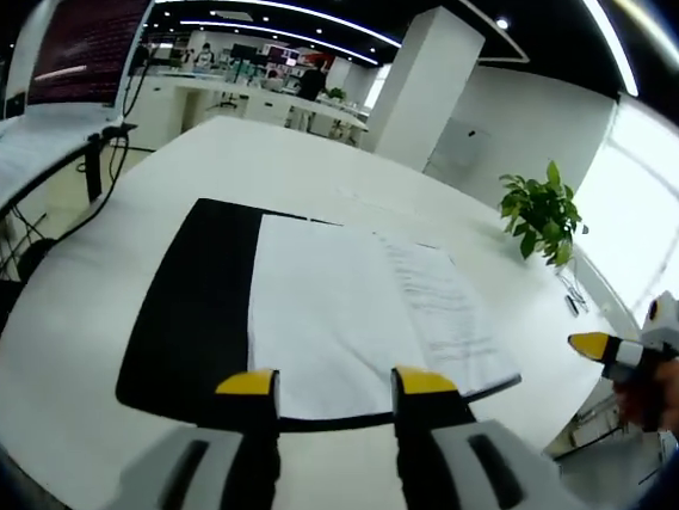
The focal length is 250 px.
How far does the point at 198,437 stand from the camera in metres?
0.05

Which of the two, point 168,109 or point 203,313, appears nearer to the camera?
point 203,313

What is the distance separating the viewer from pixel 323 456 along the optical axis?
0.491ft

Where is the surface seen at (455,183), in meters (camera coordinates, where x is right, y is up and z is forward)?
(1.603, 0.990, 3.121)

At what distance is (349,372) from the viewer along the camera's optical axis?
0.22 metres

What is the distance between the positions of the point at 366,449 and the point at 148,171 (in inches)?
21.45

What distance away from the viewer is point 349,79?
559.2cm

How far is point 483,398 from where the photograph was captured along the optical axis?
23.8 cm

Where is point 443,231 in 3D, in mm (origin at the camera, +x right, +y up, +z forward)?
(272, 63, 619)

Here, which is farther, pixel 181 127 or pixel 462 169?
pixel 462 169

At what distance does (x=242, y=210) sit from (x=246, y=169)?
180 millimetres

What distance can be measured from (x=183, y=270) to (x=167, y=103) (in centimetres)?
241.5

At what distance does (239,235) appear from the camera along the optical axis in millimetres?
318

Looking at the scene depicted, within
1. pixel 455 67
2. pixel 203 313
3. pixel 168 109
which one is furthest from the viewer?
pixel 455 67

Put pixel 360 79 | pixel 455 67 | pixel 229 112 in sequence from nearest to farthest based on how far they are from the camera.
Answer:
1. pixel 455 67
2. pixel 229 112
3. pixel 360 79

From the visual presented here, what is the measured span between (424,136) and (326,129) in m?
2.42

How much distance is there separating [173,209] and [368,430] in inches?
14.62

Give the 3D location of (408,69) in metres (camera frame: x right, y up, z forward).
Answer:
(0.770, 2.037, 2.144)

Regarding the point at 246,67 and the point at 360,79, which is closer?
the point at 246,67

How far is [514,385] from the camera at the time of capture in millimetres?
268

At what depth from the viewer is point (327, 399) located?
7.42 inches

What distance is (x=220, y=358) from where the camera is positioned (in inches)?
7.27

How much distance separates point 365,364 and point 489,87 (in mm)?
4105
